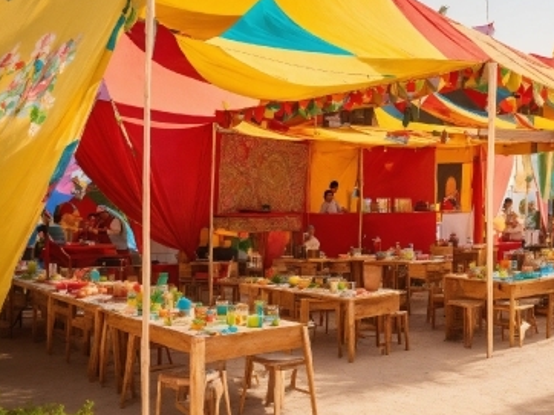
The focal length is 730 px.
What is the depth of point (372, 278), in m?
8.992
